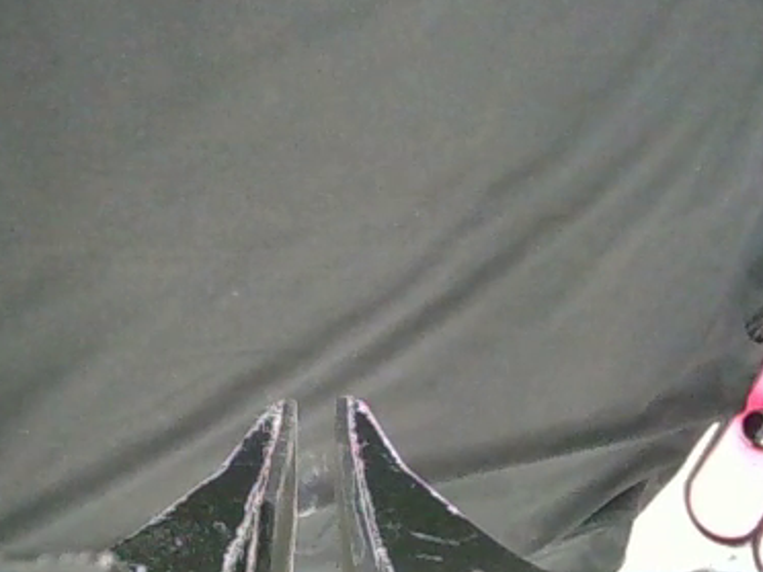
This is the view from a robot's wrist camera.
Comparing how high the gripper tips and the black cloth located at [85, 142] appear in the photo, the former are lower.
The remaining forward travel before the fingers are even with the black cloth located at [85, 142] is 97 mm.
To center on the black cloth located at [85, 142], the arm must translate left.
